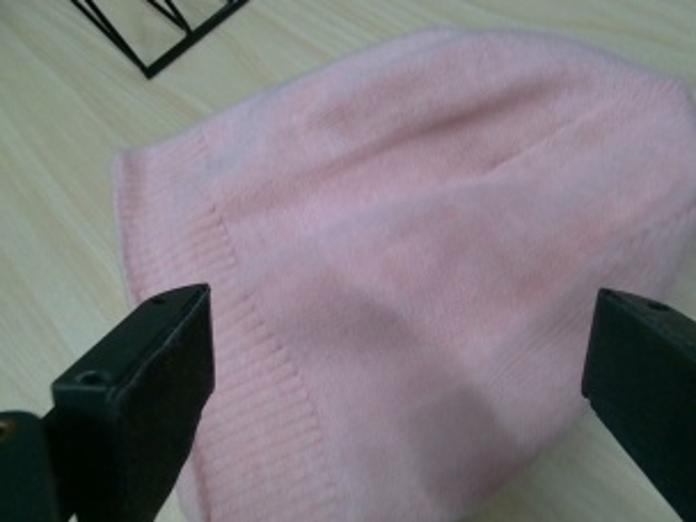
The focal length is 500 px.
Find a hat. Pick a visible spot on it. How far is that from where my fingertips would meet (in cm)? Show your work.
Where the fingertips would meet: at (389, 303), depth ≈ 11.2 cm
Hat: at (415, 264), depth ≈ 16.6 cm
Ahead = object depth - fingertip depth = 16.6 - 11.2 = 5.4 cm
Right of the fingertips ≈ 1.3 cm
Down from the fingertips ≈ -1.0 cm
Total distance = sqrt(ahead^2 + right^2 + down^2) = sqrt(5.4^2 + 1.3^2 + (-1.0)^2) = 5.6 cm
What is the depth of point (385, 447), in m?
0.153
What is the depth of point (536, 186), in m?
0.168
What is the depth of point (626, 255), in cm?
14.9
